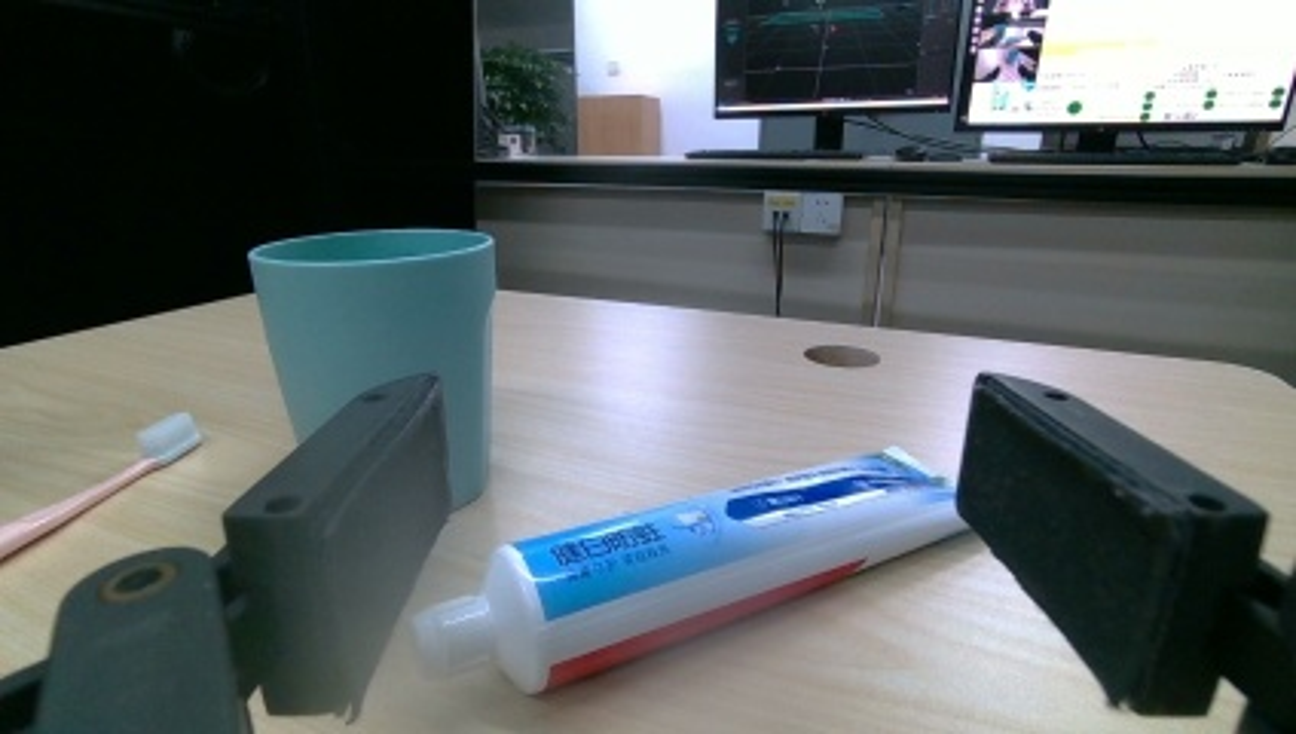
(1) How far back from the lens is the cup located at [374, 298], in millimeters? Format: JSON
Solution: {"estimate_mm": 212}
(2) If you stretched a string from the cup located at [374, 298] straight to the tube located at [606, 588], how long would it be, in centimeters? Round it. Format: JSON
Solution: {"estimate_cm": 12}
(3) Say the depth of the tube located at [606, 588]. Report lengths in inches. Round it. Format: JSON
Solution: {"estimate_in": 7}
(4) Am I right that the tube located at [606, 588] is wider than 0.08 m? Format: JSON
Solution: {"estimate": false}
